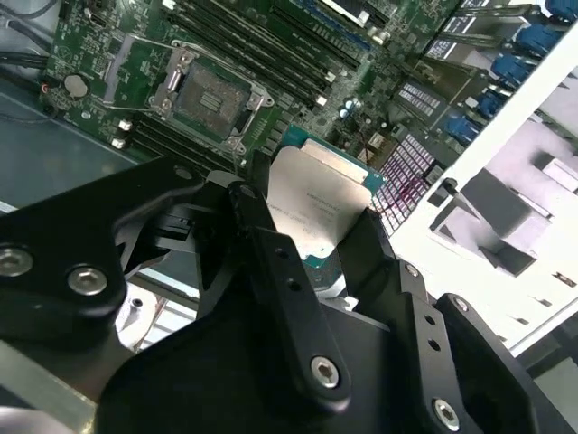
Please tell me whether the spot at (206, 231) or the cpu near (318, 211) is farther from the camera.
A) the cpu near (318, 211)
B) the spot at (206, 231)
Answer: A) the cpu near (318, 211)
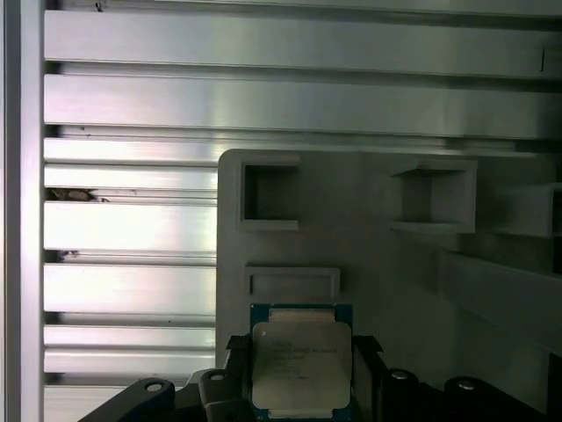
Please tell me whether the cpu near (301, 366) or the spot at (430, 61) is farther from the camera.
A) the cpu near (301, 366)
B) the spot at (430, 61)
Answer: B) the spot at (430, 61)
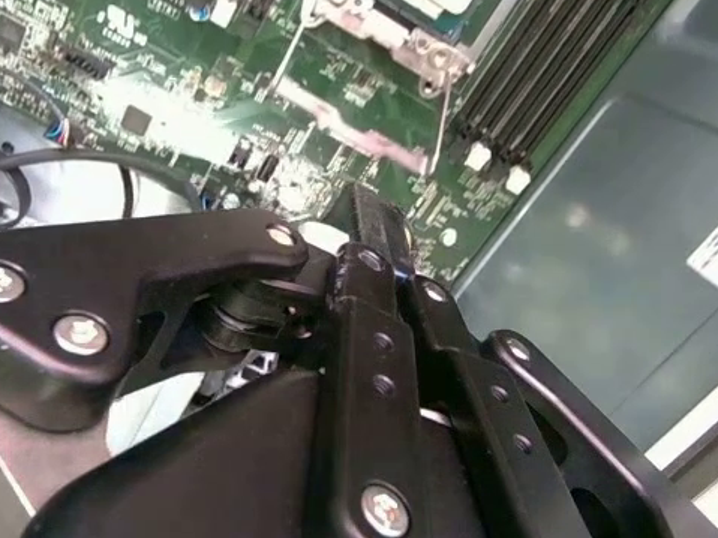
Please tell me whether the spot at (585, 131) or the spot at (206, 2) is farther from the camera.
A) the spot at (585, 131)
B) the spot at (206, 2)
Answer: A) the spot at (585, 131)
